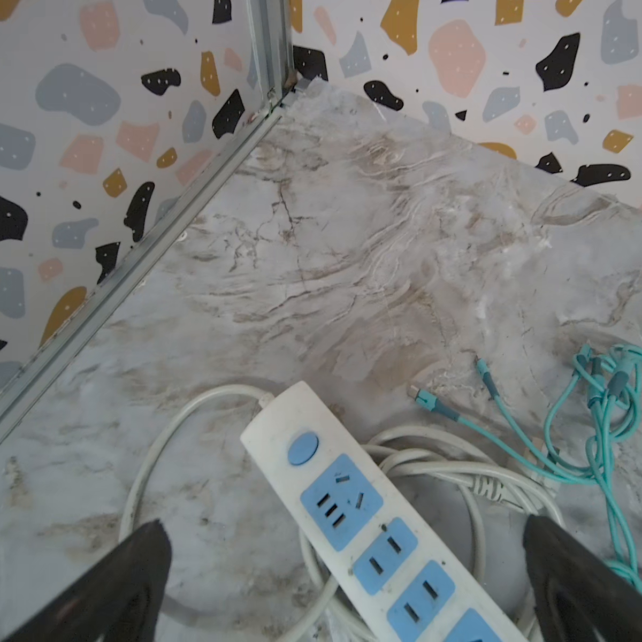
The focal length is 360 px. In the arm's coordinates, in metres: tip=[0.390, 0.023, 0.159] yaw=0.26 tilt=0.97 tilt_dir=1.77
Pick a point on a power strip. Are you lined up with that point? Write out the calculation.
Power strip: pixel (415, 596)
Where the gripper would land, going straight down: (329, 538)
Offset right in the image ≈ 0.041 m
Offset up in the image ≈ -0.022 m
Image right, in the arm's axes = (cos(yaw), sin(yaw)) = (cos(0.26), sin(0.26)) = (0.966, 0.257)
Image up, in the arm's axes = (-sin(yaw), cos(yaw)) = (-0.257, 0.966)
Move = offset right × image right + offset up × image up = 0.041 × (0.966, 0.257) + (-0.022) × (-0.257, 0.966) = (0.045, -0.011) m
Goal = tip + move = (0.390, 0.023) + (0.045, -0.011) = (0.435, 0.012) m
Length of the move = √(0.045² + (-0.011)²) = 0.046 m
Lined up (within 0.02 m)? 0.046 ≥ 0.02, so no
